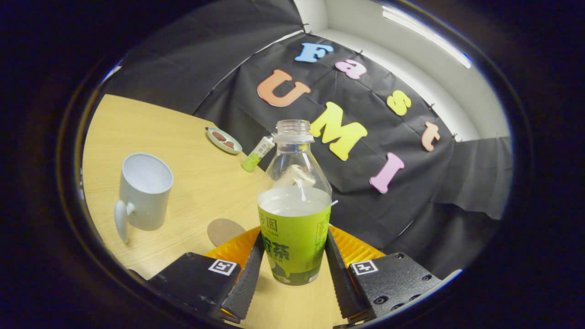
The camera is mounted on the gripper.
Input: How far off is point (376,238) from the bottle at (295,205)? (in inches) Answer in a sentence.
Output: The direct distance between the bottle at (295,205) and point (376,238) works out to 38 inches.
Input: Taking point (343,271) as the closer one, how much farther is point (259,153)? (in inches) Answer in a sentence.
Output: Relative to point (343,271), point (259,153) is further back by 21 inches.
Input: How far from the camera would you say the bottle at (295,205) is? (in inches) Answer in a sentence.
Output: By my estimate, the bottle at (295,205) is 4 inches from the camera.
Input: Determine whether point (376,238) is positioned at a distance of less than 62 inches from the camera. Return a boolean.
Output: True
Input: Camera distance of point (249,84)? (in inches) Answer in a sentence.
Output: Relative to the camera, point (249,84) sits at a depth of 32 inches.
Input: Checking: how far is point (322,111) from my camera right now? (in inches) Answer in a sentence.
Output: The distance between the lens and point (322,111) is 32 inches.
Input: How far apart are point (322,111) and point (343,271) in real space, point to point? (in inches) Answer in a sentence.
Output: The segment joining point (322,111) and point (343,271) has a length of 35 inches.
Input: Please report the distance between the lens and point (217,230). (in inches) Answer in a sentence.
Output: From the lens, point (217,230) is about 9 inches away.
